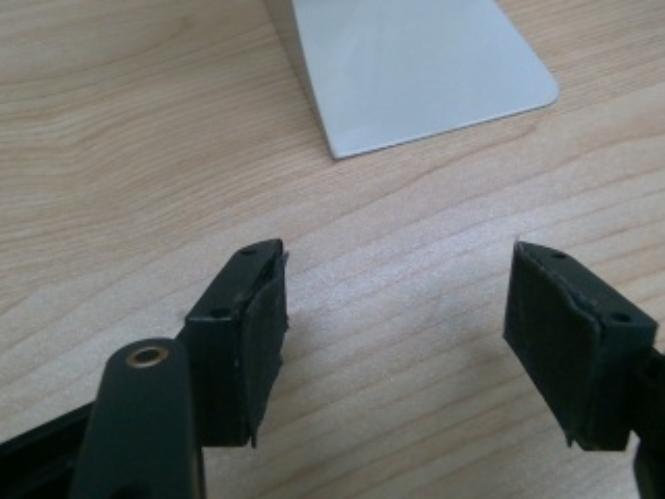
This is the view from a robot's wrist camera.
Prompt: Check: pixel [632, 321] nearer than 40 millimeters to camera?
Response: No.

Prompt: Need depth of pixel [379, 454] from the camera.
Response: 10.0 centimeters.

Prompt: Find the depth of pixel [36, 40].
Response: 16.7 centimeters.

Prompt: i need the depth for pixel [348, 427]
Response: 10.3 centimeters.

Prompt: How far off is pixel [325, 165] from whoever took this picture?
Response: 13.8 centimeters.

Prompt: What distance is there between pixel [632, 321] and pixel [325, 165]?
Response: 9.5 centimeters.

